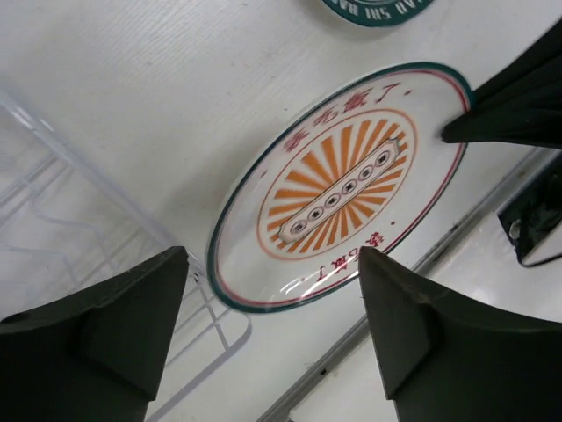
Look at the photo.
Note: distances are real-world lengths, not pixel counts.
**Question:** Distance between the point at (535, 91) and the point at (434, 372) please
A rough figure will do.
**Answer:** roughly 16 centimeters

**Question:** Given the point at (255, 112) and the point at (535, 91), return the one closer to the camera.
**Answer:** the point at (535, 91)

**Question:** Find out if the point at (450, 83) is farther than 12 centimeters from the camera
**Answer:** yes

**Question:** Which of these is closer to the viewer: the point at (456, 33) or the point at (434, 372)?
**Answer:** the point at (434, 372)

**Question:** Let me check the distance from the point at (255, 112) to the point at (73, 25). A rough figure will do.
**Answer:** roughly 16 centimeters

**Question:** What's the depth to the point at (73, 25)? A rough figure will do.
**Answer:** roughly 26 centimeters

